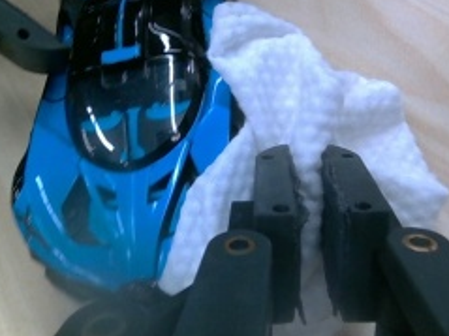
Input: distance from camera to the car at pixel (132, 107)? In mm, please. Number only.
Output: 120
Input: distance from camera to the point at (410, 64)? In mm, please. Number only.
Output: 137
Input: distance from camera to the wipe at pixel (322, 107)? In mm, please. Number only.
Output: 86
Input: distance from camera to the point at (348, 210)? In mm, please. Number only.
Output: 67
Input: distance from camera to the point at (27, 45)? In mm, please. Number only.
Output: 119
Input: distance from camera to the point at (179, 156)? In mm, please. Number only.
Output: 112
